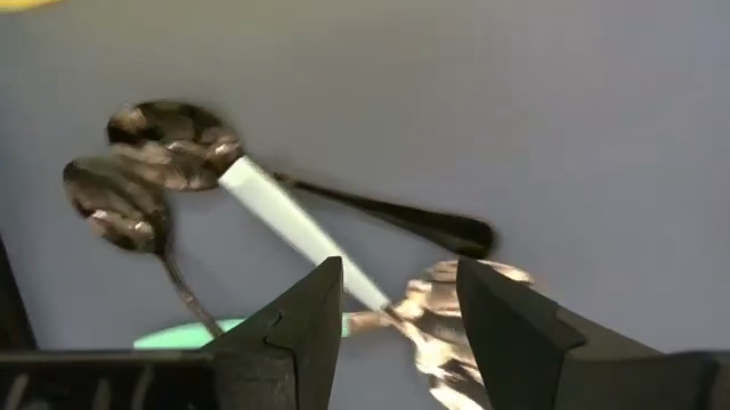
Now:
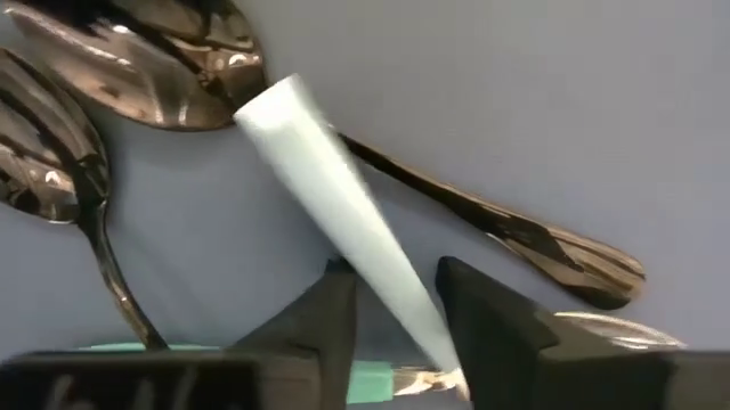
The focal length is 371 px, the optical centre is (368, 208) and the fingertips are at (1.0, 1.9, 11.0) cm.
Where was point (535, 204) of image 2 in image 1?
[425, 198]
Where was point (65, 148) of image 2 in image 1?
[144, 209]
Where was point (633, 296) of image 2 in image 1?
[496, 248]
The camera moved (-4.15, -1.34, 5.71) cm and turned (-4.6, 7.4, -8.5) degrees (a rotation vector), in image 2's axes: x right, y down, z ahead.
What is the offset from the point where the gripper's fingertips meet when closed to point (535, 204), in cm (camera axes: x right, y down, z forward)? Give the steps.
Same point in image 1: (425, 198)
Lens distortion: small
Corrected for the turn = (425, 198) rotated by (4.6, -7.4, 8.5) degrees = (380, 173)
Shift in x = 380 - 535 = -155 px
Pixels from centre = 380 - 368 = 12 px
Depth = (focal length · move right - pixels from centre · move ahead) / shift = (371 · (-4.15) - 12 · 5.71) / (-155) = (-1539.65 - 68.52) / (-155) = -1608.17 / (-155) = 10.4 cm
Right of the camera = (x - centre x) · depth / focal length = (535 - 368) · 10.4 / 371 = 4.7 cm
Down from the camera = (y - centre y) · depth / focal length = (204 - 208) · 10.4 / 371 = -0.1 cm
From the fingertips = (right, down, depth) - fingertips = (4.7, -0.1, 10.4) - (1.0, 1.9, 11.0) = (3.7, -2.0, -0.6) cm
Between the fingers? no
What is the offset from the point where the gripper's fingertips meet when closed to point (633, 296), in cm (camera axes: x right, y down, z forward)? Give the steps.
Same point in image 1: (496, 248)
Lens distortion: small
Corrected for the turn = (496, 248) rotated by (4.6, -7.4, 8.5) degrees = (439, 232)
Shift in x = 439 - 633 = -194 px
Pixels from centre = 439 - 368 = 71 px
Depth = (focal length · move right - pixels from centre · move ahead) / shift = (371 · (-4.15) - 71 · 5.71) / (-194) = (-1539.65 - 405.41) / (-194) = -1945.06 / (-194) = 10.0 cm
Right of the camera ≈ 7.3 cm
Down from the camera ≈ 2.4 cm
From the fingertips = (right, down, depth) - fingertips = (7.3, 2.4, 10.0) - (1.0, 1.9, 11.0) = (6.3, 0.5, -1.0) cm
Between the fingers? no
